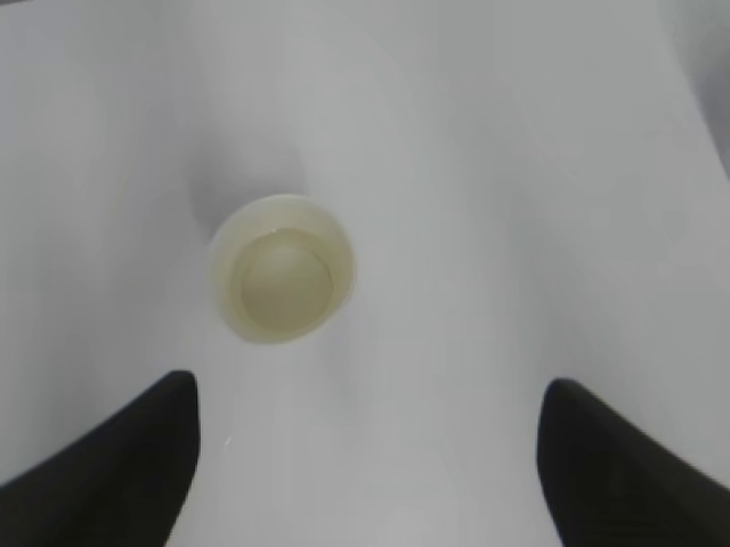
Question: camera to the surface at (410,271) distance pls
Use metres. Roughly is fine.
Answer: Approx. 0.36 m.

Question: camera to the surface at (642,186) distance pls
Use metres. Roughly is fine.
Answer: Approx. 0.39 m.

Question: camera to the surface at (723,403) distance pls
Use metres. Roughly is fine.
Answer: Approx. 0.36 m.

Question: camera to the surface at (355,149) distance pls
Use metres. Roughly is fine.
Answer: Approx. 0.38 m.

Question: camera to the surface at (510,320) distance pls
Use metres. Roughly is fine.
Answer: Approx. 0.36 m.

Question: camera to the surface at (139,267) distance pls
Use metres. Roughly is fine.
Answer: Approx. 0.35 m.

